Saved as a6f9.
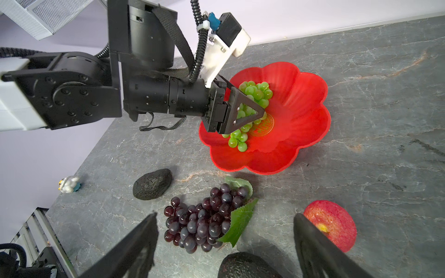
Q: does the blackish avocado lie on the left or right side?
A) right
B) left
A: B
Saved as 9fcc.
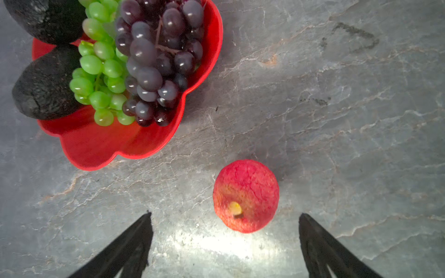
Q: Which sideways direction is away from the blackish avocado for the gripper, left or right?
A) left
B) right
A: B
